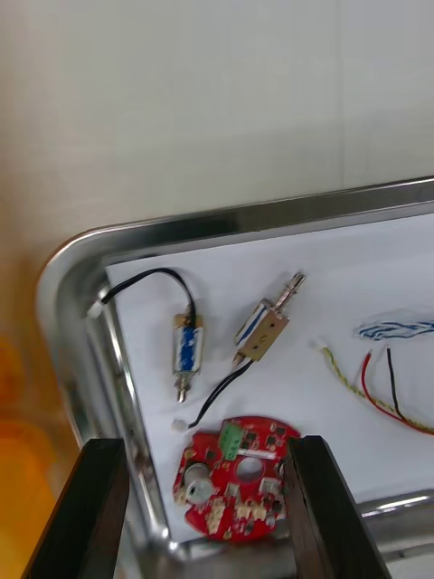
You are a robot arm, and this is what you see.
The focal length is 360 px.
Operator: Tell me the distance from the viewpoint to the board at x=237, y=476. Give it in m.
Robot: 0.231 m.
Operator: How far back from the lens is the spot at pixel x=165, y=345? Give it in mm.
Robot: Looks like 202 mm.
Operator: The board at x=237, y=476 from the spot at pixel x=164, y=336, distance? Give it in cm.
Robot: Close to 11.1 cm.
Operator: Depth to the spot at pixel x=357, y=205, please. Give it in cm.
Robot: That's 15.9 cm.
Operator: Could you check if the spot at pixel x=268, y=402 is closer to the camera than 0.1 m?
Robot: No
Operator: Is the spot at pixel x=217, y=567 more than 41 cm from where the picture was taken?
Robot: No
